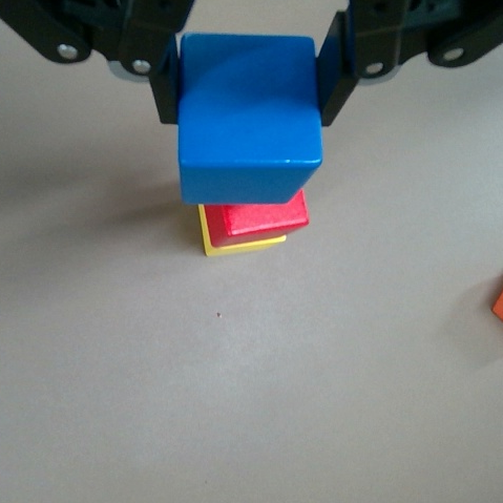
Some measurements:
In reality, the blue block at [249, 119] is forty-eight millimetres wide.
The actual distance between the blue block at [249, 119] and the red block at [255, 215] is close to eighty-five millimetres.
